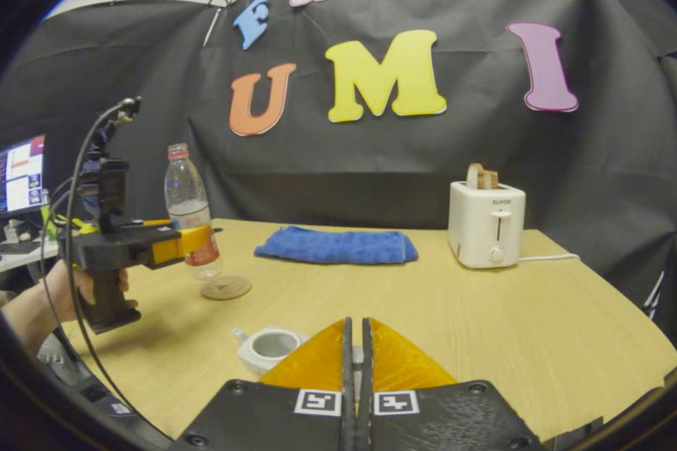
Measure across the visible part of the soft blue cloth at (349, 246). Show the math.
True size ≈ 34.1 cm
Opposite edges: (265, 242), (416, 250)
Apparent size = √((416 - 265)² + (250 - 242)²) = 151 px
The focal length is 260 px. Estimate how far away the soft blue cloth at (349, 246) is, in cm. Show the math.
Depth = focal length · true size / apparent size = 260 · 34.1 / 151 = 58.7 cm
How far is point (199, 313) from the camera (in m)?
0.305
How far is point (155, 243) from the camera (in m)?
0.212
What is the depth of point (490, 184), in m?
0.486
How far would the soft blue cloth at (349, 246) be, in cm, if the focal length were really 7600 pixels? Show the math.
Depth = focal length · true size / apparent size = 7600 · 34.1 / 151 = 1716.3 cm
